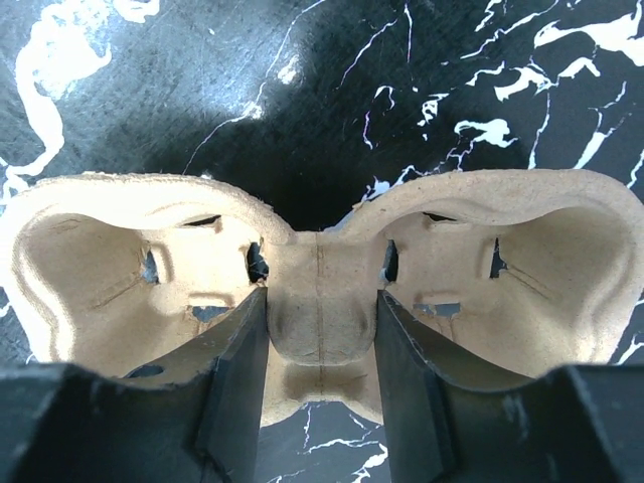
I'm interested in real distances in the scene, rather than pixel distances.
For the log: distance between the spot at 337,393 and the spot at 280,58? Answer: 12.1 centimeters
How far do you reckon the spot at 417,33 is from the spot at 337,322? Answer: 10.1 centimeters
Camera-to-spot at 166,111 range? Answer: 14.4 centimeters
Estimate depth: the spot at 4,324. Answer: 19.1 centimeters
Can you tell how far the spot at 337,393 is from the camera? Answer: 14.5 centimeters
